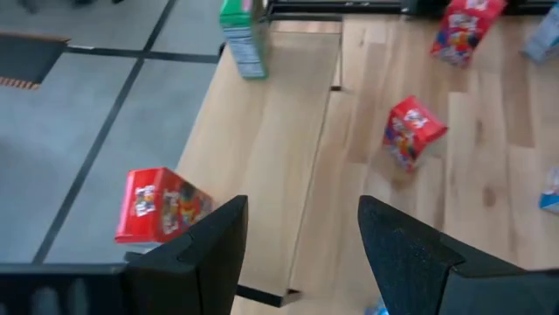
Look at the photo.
**Question:** Say the depth of point (432, 19).
**Answer:** 0.62 meters, roughly.

**Question:** I'd like the distance from the camera to point (386, 235).
**Answer:** 0.08 meters or so.

**Question:** I'd like the distance from the camera to point (79, 33).
**Answer:** It's 2.31 meters away.

